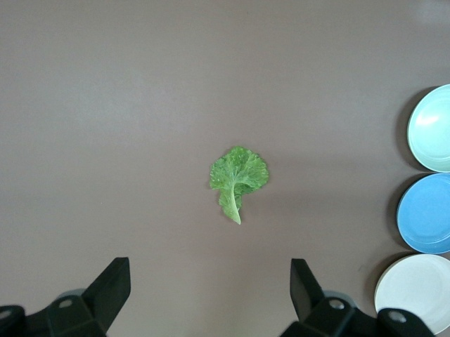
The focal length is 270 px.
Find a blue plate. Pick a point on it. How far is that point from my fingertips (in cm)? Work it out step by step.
Where the fingertips would meet: at (210, 274), depth ≈ 16.4 cm
Blue plate: at (424, 207), depth ≈ 65.2 cm
Ahead = object depth − fingertip depth = 65.2 − 16.4 = 48.8 cm
Right of the fingertips ≈ 48.6 cm
Down from the fingertips ≈ 2.5 cm
Total distance = √(ahead² + right² + down²) = √(48.8² + 48.6² + 2.5²) = 68.9 cm
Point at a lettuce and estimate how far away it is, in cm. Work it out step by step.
Location: (240, 172)
Opposite edges: (219, 204), (253, 152)
Size in the image = √((253 − 219)² + (204 − 152)²) = 62 px
Physical size ≈ 14.4 cm
Depth = focal length × physical size ÷ size in the image = 270 × 14.4 ÷ 62 = 62.7 cm
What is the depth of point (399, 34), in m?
0.59
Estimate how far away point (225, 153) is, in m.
0.62
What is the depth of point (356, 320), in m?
0.10
